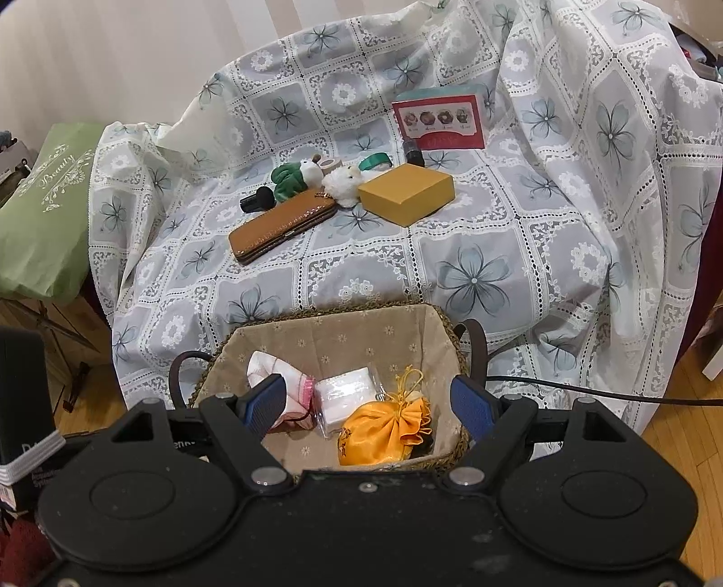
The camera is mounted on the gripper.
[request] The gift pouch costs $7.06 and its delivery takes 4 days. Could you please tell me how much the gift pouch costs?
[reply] The gift pouch costs $7.06.
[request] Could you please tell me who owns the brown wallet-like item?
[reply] I can't tell from the photo.
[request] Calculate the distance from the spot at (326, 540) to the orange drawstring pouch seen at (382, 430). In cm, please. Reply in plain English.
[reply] The distance is about 23 centimetres.
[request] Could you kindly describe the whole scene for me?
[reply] A surface draped in a grey and white floral cloth holds a brown wallet-like item, a yellowish box, small plush toys and a red-bordered box. In front of it is a fabric-lined basket with an orange pouch, a folded pink and white cloth and a clear-wrapped white item. A black gripper fills the bottom of the view, and a wooden floor is visible at the sides.
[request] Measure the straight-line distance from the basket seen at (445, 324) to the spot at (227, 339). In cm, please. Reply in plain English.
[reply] The distance is about 23 centimetres.
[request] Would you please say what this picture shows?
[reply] A black gripper is in front of a lined basket holding an orange drawstring pouch and other small items, with more objects on a flower-patterned cloth behind it.
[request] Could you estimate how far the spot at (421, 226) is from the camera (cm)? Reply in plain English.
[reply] Its depth is about 36 centimetres.
